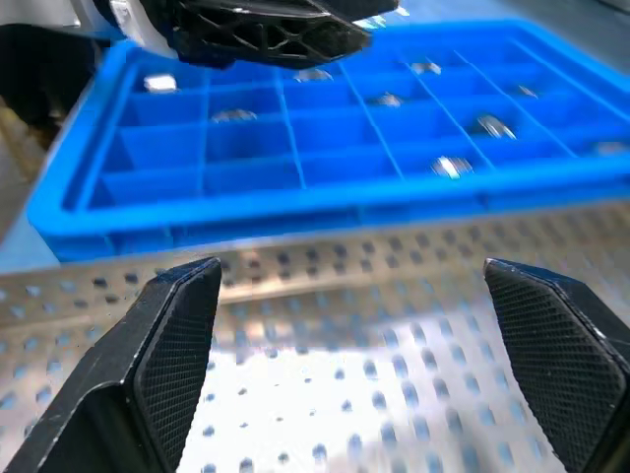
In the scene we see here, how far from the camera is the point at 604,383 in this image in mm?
61

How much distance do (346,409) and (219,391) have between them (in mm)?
56

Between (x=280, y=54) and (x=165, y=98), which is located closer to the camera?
(x=280, y=54)

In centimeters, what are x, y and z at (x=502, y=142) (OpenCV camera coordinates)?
(11.9, -6.0, 23.9)

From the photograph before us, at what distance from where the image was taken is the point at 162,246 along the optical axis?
0.583ft

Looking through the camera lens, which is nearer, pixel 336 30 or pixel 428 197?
pixel 336 30

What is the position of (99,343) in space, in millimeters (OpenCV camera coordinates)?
(-35, 18, 64)

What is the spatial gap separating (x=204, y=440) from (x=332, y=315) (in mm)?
81

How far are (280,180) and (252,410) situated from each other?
12.6cm

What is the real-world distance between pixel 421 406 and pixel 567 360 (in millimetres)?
112

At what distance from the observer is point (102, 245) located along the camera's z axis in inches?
6.76

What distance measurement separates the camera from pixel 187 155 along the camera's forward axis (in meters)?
0.258

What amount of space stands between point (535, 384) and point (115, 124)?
0.264 m

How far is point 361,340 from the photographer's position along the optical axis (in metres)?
0.190

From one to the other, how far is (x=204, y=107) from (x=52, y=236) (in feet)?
0.487

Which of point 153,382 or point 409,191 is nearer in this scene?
point 153,382

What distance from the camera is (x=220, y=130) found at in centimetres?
25.1

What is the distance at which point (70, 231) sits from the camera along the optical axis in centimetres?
16.3

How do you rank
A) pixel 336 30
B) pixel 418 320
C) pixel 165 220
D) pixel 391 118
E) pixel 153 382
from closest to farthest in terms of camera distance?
pixel 153 382 → pixel 336 30 → pixel 165 220 → pixel 418 320 → pixel 391 118

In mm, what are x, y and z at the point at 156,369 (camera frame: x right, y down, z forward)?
(-26, 22, 64)

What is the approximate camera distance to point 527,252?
220 mm

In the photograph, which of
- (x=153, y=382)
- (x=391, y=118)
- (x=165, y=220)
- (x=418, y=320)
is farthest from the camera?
(x=391, y=118)

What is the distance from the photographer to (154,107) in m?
0.281
